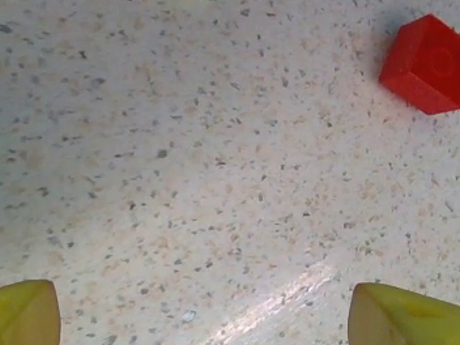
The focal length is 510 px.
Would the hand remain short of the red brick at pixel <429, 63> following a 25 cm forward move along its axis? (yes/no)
No
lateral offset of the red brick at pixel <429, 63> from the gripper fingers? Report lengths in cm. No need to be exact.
Right by 10 cm
